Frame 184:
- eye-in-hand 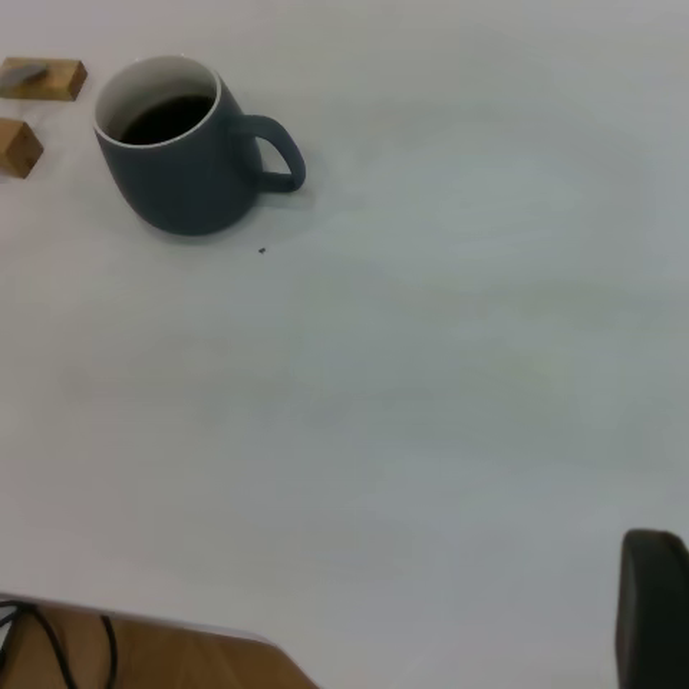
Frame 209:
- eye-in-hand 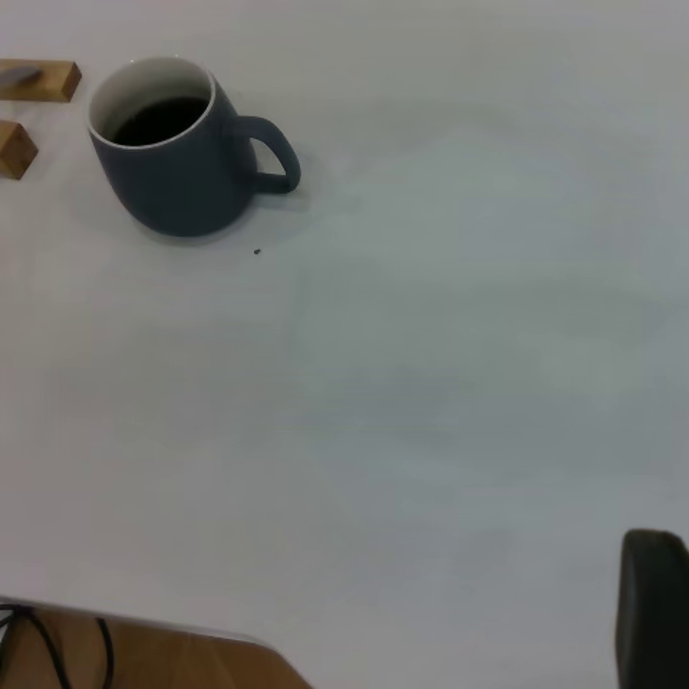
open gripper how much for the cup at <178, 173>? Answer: 0.094 m
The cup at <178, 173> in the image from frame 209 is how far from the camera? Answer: 0.550 m
